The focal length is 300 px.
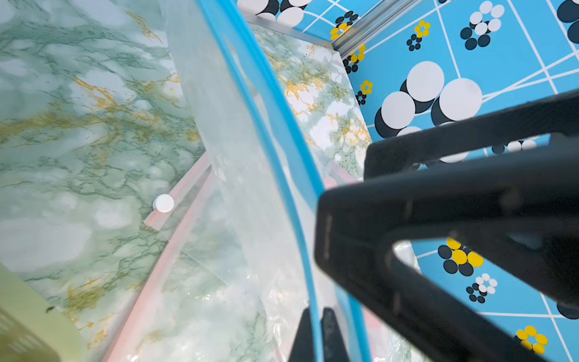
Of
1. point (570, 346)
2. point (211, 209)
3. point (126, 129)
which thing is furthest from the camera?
point (570, 346)

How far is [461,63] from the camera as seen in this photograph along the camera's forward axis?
554 millimetres

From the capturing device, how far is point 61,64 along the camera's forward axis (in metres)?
0.272

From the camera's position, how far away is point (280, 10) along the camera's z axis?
536 mm

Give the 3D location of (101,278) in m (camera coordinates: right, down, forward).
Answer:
(-0.143, 0.068, 0.249)

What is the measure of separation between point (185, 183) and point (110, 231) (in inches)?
3.05

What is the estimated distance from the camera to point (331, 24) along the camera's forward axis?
0.633 metres

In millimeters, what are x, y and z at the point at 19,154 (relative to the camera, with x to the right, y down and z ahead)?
(-198, -19, 236)

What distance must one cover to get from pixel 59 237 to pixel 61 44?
6.34 inches

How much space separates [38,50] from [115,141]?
9.1 centimetres

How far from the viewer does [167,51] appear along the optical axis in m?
0.349

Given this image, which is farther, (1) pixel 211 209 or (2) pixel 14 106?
(1) pixel 211 209

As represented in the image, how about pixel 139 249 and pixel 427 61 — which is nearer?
pixel 139 249

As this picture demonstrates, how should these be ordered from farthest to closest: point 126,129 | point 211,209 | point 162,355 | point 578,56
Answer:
point 578,56
point 211,209
point 126,129
point 162,355

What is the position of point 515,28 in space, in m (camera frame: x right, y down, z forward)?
(0.404, -0.256, 0.486)

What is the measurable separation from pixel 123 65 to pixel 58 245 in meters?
0.169

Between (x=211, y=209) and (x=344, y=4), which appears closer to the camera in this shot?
(x=211, y=209)

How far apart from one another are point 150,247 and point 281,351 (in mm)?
160

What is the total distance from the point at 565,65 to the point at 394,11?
1.060ft

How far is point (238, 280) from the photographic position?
1.065 ft

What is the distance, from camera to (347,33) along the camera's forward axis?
676 millimetres

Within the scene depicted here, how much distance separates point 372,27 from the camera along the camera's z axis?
642mm

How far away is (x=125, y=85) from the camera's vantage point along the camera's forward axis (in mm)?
306
